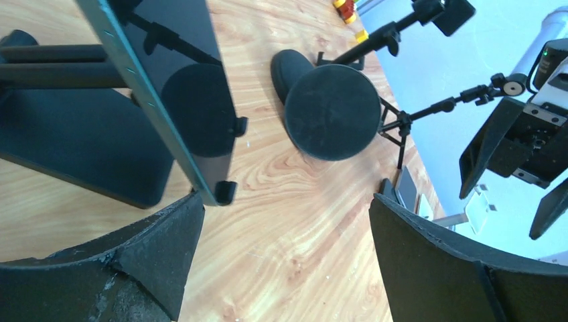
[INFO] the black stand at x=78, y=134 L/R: Left.
